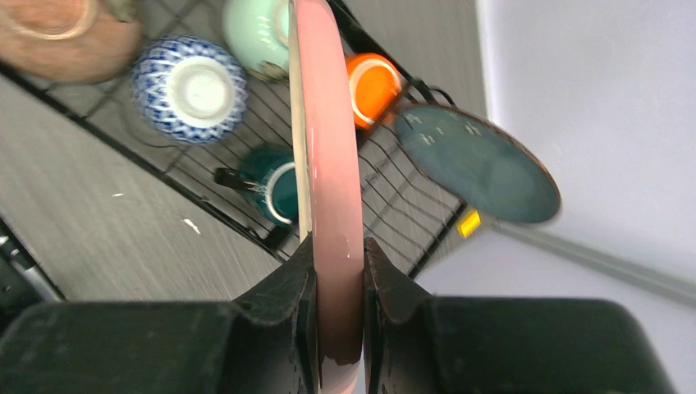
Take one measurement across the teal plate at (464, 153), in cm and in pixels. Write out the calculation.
Physical size ≈ 19.7 cm
Edges: (400, 111), (555, 213)
Size in pixels = √((555 - 400)² + (213 - 111)²) = 186 px
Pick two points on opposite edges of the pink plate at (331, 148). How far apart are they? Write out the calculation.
Physical size ≈ 1.4 cm
Edges: (310, 197), (359, 193)
Size in pixels = √((359 - 310)² + (197 - 193)²) = 49 px
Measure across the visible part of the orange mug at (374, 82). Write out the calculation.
Physical size ≈ 6.7 cm
Edges: (371, 53), (379, 114)
Size in pixels = √((379 - 371)² + (114 - 53)²) = 62 px
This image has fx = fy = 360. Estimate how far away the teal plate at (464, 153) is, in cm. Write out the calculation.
Depth = focal length × physical size / size in pixels = 360 × 19.7 / 186 = 38.1 cm
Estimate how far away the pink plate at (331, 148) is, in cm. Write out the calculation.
Depth = focal length × physical size / size in pixels = 360 × 1.4 / 49 = 10.3 cm
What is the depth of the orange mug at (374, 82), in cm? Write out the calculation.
Depth = focal length × physical size / size in pixels = 360 × 6.7 / 62 = 38.9 cm
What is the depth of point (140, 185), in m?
0.408
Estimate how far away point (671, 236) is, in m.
0.532
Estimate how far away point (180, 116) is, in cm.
34.3
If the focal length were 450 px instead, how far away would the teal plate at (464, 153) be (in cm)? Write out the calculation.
Depth = focal length × physical size / size in pixels = 450 × 19.7 / 186 = 47.7 cm
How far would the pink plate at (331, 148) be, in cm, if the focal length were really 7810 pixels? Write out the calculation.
Depth = focal length × physical size / size in pixels = 7810 × 1.4 / 49 = 223.1 cm
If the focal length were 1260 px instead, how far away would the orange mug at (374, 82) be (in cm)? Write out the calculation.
Depth = focal length × physical size / size in pixels = 1260 × 6.7 / 62 = 136.2 cm
